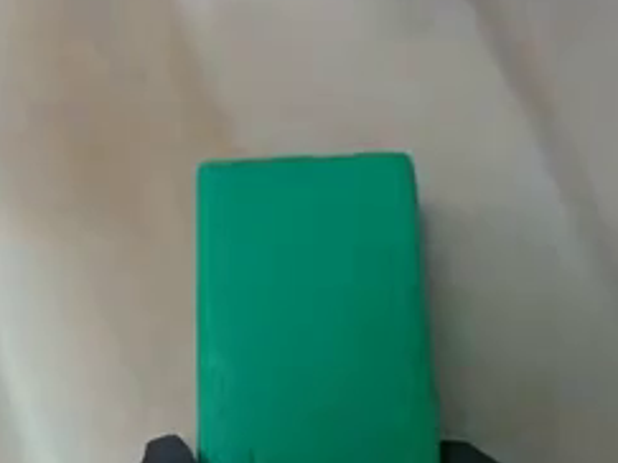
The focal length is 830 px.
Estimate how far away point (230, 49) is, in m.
0.13
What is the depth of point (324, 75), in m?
0.13
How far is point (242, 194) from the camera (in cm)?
10.5
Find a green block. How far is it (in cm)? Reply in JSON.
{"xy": [319, 421], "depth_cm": 9.6}
